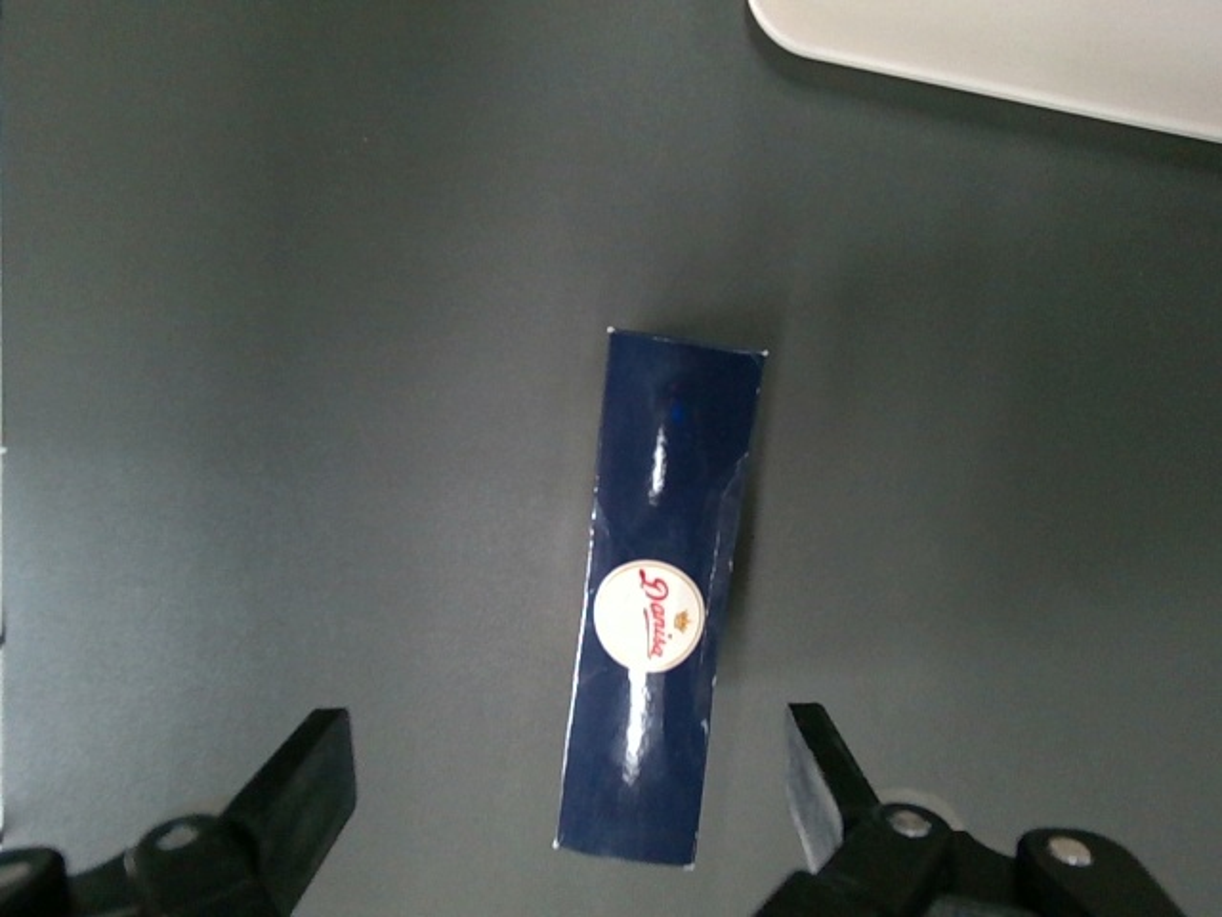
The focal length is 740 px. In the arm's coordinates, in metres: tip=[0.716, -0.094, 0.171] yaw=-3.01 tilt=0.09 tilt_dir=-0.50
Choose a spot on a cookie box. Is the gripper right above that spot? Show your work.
Cookie box: at (661, 595)
Going straight down, the gripper lands at: (580, 647)
Error right in the image ~ 0.022 m
Error up in the image ~ 0.015 m
Image right, in the arm's axes = (cos(yaw), sin(yaw)) = (cos(-3.01), sin(-3.01)) = (-0.991, -0.131)
Image up, in the arm's axes = (-sin(yaw), cos(yaw)) = (0.131, -0.991)
Move = error right * image right + error up * image up = 0.022 * (-0.991, -0.131) + 0.015 * (0.131, -0.991) = (-0.020, -0.018) m
Goal = tip + move = (0.716, -0.094) + (-0.020, -0.018) = (0.696, -0.112) m
Length of the move = sqrt((-0.020)**2 + (-0.018)**2) = 0.027 m
Lined up (within 0.02 m)? 0.027 >= 0.02, so no
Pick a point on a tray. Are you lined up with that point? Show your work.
Tray: at (993, 48)
Going straight down, the gripper lands at: (580, 647)
Error right in the image ~ 0.146 m
Error up in the image ~ 0.193 m
Image right, in the arm's axes = (cos(yaw), sin(yaw)) = (cos(-3.01), sin(-3.01)) = (-0.991, -0.131)
Image up, in the arm's axes = (-sin(yaw), cos(yaw)) = (0.131, -0.991)
Move = error right * image right + error up * image up = 0.146 * (-0.991, -0.131) + 0.193 * (0.131, -0.991) = (-0.119, -0.210) m
Goal = tip + move = (0.716, -0.094) + (-0.119, -0.210) = (0.597, -0.304) m
Length of the move = sqrt((-0.119)**2 + (-0.210)**2) = 0.241 m
Lined up (within 0.02 m)? 0.241 >= 0.02, so no
